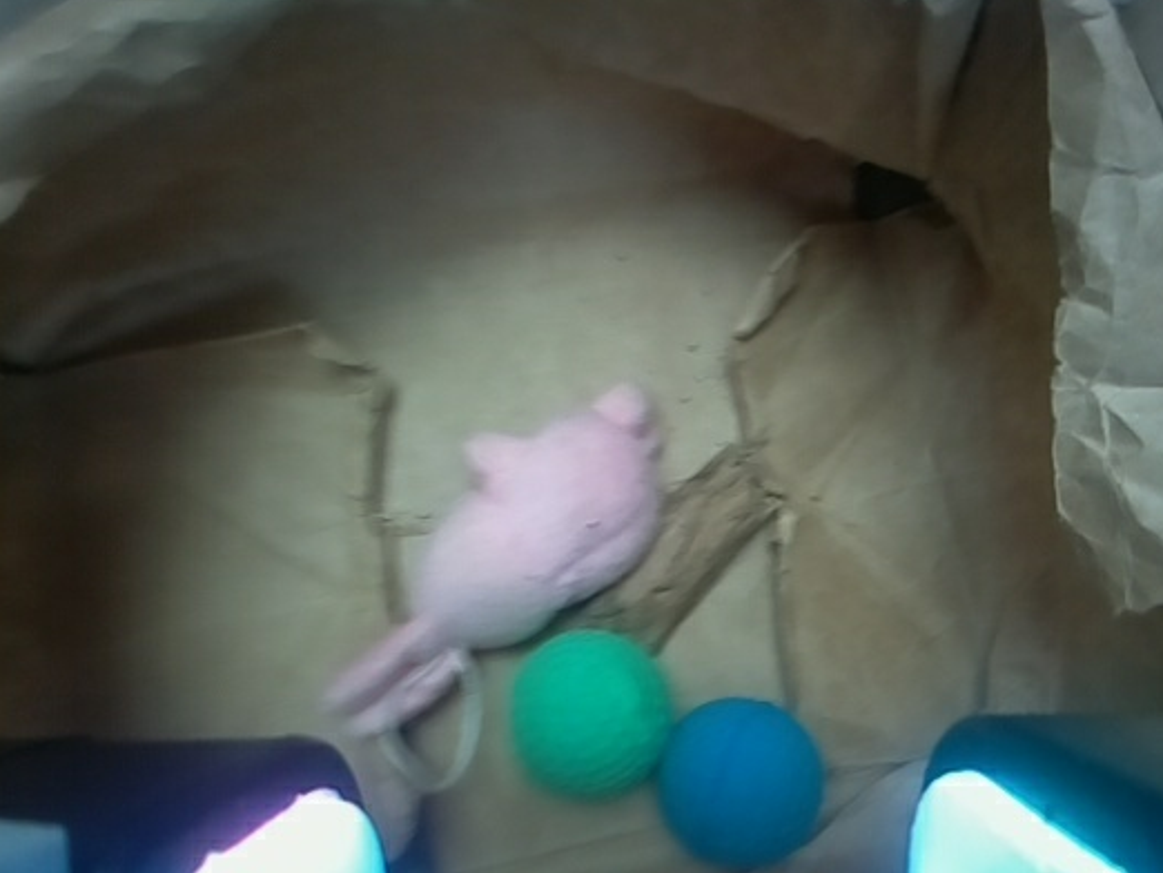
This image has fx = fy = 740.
**How wide is the green ball @ [587, 713], for grasping purposes? Answer in millimeters.**
The width across the green ball @ [587, 713] works out to 38 mm.

**would the teal-blue ball @ [740, 780] be more than 80 mm across
Write 1 for yes and 0 for no.**
0

**Tell which is farther away: the brown paper bag @ [1101, 410] or the green ball @ [587, 713].**
Between the brown paper bag @ [1101, 410] and the green ball @ [587, 713], the one lying at greater depth is the green ball.

**Now find how far the green ball @ [587, 713] is from the teal-blue ball @ [740, 780]. Answer in millimeters.**
distance from the teal-blue ball @ [740, 780] to the green ball @ [587, 713] is roughly 38 mm

**I'm wondering how far the brown paper bag @ [1101, 410] is from the pink plush toy @ [538, 542]. Answer in millimeters.**
The pink plush toy @ [538, 542] and the brown paper bag @ [1101, 410] sit about 109 mm from each other.

